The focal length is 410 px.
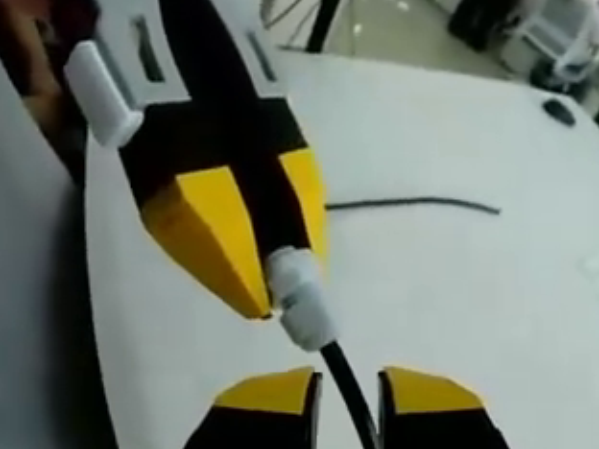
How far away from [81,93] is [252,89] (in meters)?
0.054

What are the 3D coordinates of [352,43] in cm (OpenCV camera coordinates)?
(34.0, -119.6, 248.4)

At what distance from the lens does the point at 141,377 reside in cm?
25.4

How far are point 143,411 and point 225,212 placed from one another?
8.17 inches

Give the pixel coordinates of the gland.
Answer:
[300, 296]

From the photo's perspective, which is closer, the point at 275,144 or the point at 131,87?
the point at 131,87

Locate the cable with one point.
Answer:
(356, 417)

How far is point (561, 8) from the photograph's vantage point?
2.180 metres

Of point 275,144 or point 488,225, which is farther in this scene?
point 488,225

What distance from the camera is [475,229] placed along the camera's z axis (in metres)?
0.452

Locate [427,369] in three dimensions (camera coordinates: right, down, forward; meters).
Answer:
(0.106, 0.127, 0.321)

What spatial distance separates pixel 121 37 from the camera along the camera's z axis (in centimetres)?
9.3

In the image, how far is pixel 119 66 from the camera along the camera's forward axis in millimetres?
91

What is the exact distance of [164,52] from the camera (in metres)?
0.102

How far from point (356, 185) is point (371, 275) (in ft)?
0.376

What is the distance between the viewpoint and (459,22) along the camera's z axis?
330.1 centimetres

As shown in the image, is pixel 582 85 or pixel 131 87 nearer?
pixel 131 87

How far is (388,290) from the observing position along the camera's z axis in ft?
1.191

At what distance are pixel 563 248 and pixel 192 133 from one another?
0.556 m
